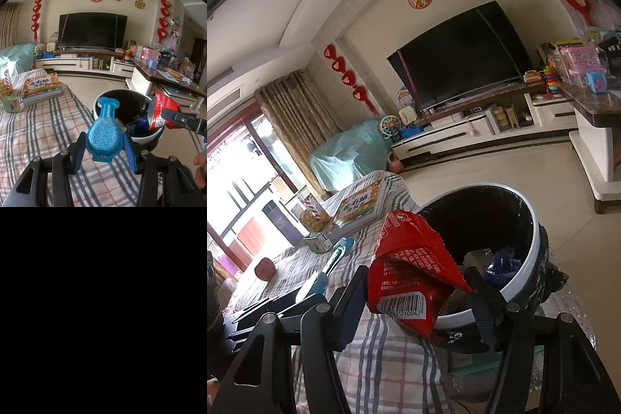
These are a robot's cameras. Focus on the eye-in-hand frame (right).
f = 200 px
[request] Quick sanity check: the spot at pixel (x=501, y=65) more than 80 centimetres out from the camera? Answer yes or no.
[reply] Yes
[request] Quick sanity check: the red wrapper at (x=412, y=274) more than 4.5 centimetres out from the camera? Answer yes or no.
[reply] Yes
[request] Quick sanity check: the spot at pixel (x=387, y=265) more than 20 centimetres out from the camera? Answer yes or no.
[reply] No
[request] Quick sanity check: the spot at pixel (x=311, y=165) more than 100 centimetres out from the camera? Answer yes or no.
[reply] Yes
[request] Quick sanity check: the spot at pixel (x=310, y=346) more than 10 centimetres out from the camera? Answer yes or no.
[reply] No
